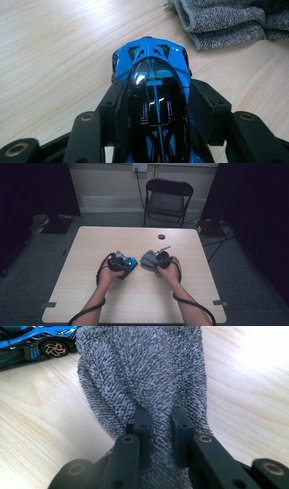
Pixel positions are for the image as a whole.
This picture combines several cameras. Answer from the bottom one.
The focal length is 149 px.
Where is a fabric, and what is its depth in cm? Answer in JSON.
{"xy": [142, 366], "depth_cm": 9.1}
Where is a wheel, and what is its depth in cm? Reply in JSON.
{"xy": [54, 348], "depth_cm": 13.5}
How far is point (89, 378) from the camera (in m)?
0.10
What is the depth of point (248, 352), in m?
0.15
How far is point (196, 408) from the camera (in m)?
0.09
